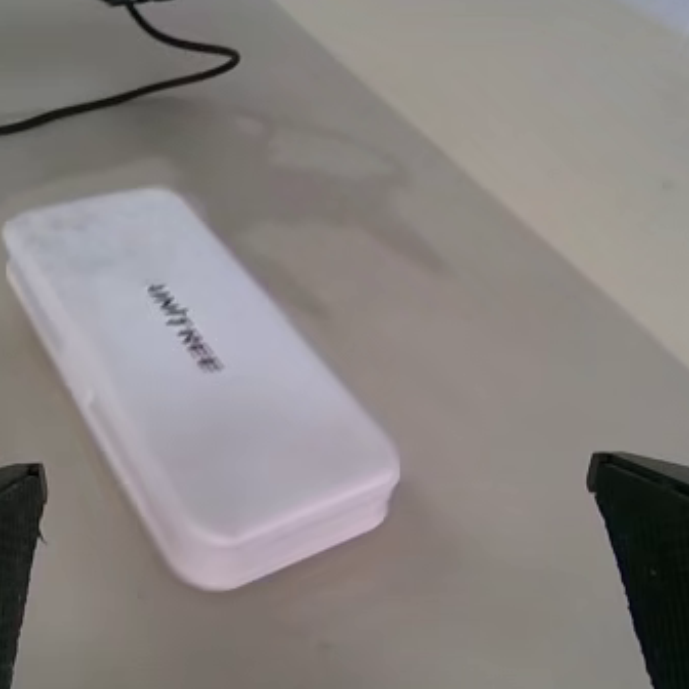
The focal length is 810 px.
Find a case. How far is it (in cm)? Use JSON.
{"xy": [253, 464], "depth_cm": 26.5}
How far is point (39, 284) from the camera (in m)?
0.319
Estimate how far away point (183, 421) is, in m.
0.275
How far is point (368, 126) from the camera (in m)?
0.499
